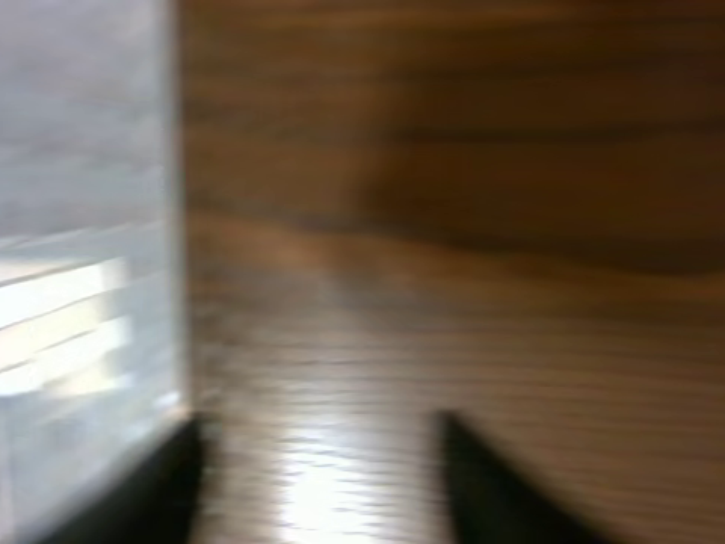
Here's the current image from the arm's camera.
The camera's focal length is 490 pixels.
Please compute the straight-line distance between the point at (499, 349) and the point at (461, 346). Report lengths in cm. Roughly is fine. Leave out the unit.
1
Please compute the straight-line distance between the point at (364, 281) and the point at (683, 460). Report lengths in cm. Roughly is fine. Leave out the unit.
10
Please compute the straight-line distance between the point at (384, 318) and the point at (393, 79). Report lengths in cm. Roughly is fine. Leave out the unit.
7
